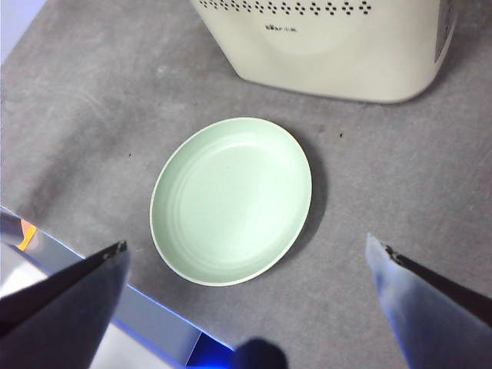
Question: Hit the toaster sideways toward the nearest side edge of the frame. Which way is that, right or left?
Answer: right

Question: Turn this photo upside down. Is the toaster then to the left or right of the gripper?
Answer: left

